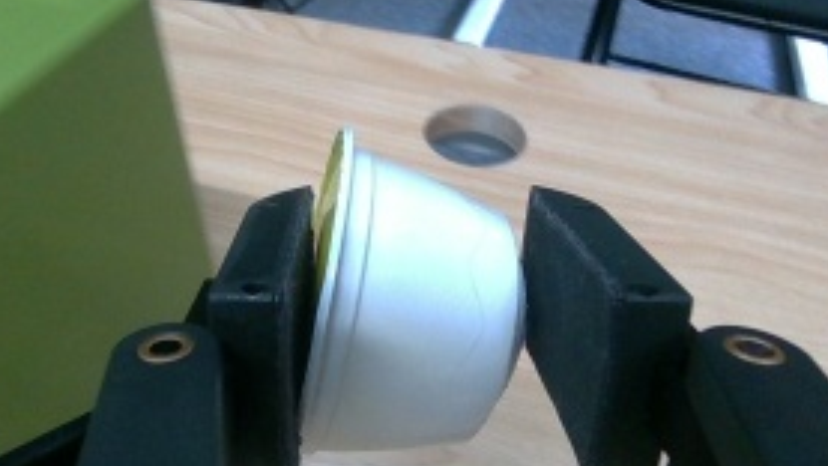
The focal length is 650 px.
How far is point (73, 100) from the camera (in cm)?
14.1
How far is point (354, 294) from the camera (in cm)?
8.4
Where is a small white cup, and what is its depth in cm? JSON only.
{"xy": [419, 303], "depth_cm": 8.7}
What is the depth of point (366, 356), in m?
0.085
